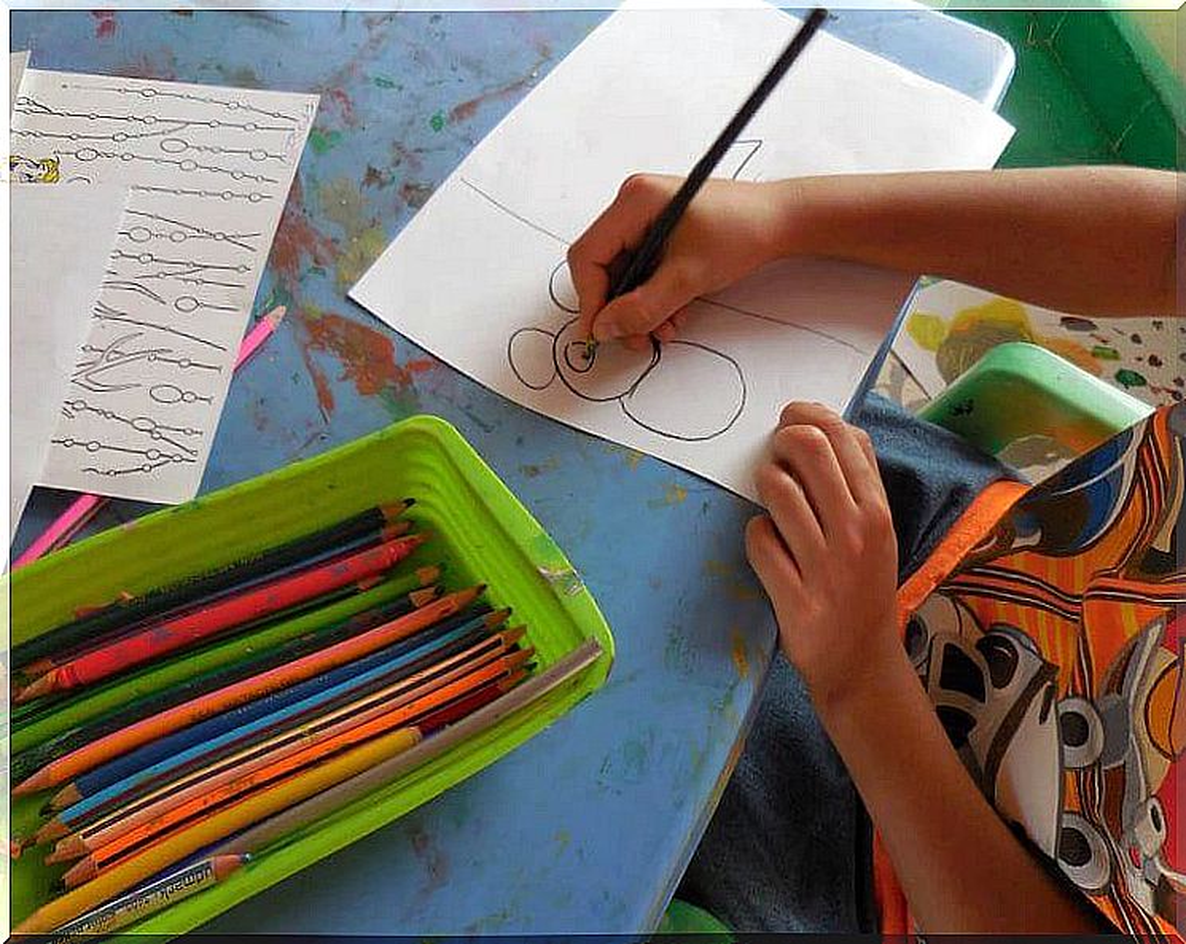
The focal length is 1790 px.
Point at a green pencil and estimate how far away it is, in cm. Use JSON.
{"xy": [188, 672], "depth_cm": 64.8}
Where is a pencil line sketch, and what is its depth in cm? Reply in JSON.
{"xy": [159, 261], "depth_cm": 76.4}
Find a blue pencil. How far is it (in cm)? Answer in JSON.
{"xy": [271, 718], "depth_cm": 62.9}
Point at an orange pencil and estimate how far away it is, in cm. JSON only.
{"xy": [269, 761], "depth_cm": 61.5}
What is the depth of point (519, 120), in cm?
82.6
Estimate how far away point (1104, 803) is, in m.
0.73
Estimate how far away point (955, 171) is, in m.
0.83
